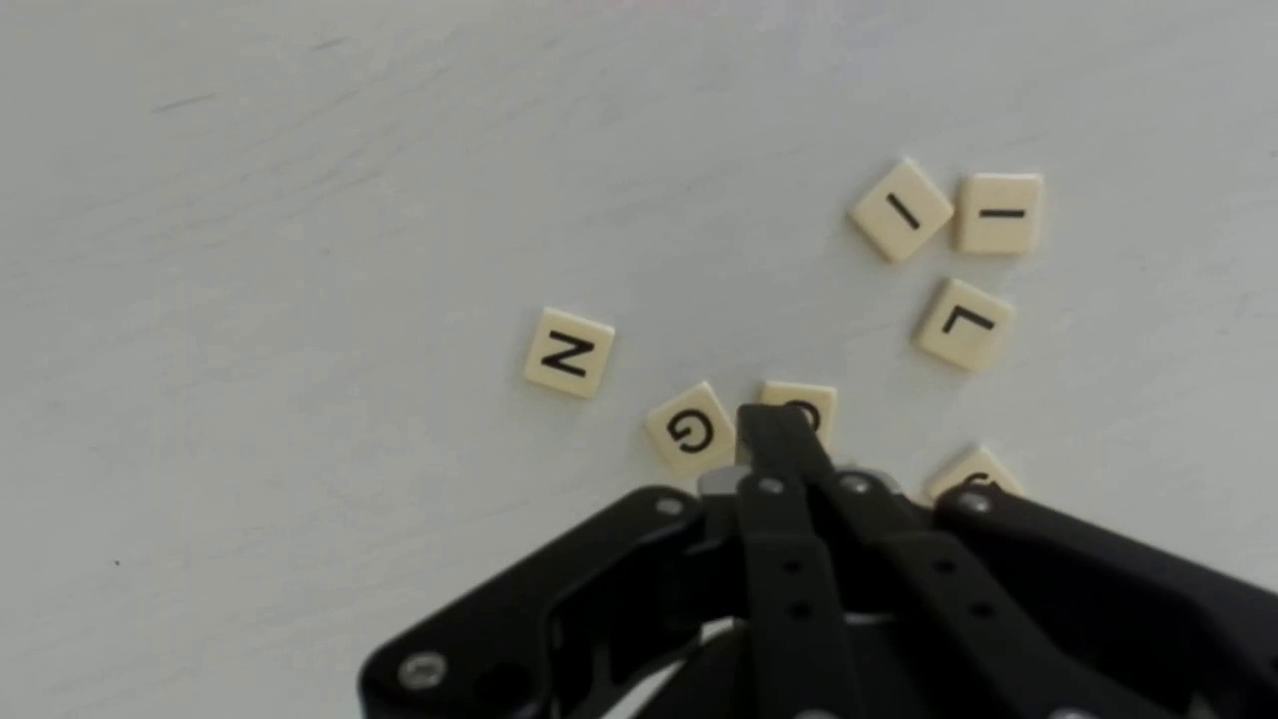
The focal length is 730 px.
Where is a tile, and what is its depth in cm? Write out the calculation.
Position in the image: (903, 211)
Edge pixels: (870, 241), (933, 183)
Apparent span = sqrt((933 - 870)**2 + (241 - 183)**2) = 86 px
Physical span ~ 1.9 cm
Distance from the camera = focal length * physical span / apparent span = 730 * 1.9 / 86 = 16.1 cm
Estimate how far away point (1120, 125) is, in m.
0.17
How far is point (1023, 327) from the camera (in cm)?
18.5
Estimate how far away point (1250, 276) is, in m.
0.18
